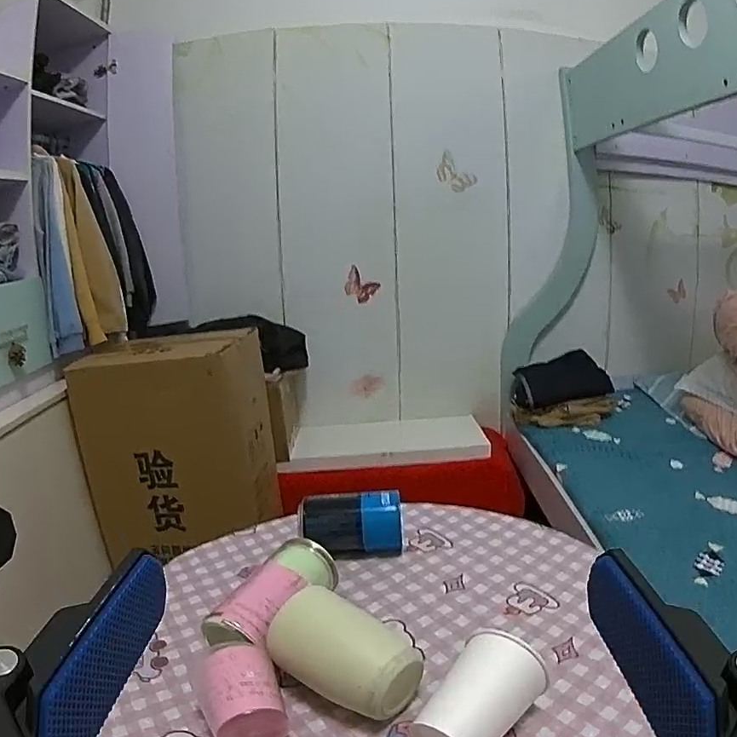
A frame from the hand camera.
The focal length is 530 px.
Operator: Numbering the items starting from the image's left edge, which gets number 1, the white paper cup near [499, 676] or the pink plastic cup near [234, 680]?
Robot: the pink plastic cup
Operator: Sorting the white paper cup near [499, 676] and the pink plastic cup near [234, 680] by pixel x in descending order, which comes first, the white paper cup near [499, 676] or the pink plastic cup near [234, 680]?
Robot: the white paper cup
